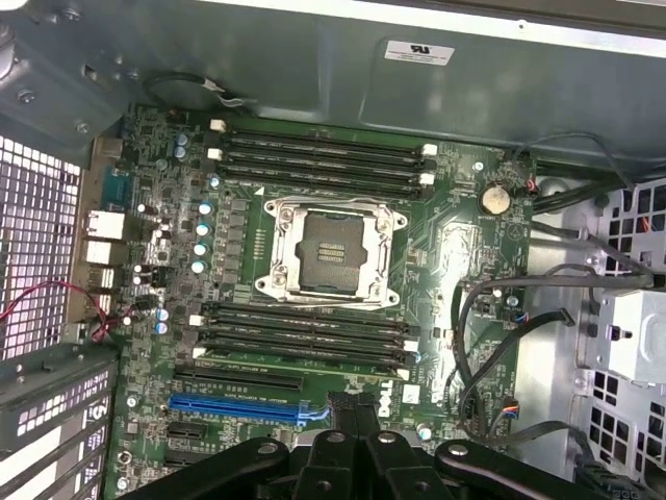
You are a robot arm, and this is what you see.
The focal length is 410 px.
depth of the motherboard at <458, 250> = 29.9 cm
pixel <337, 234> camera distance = 29.6 cm
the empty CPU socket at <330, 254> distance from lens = 29.5 cm
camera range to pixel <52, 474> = 23.2 cm
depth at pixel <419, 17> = 15.1 cm
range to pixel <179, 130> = 29.8 cm
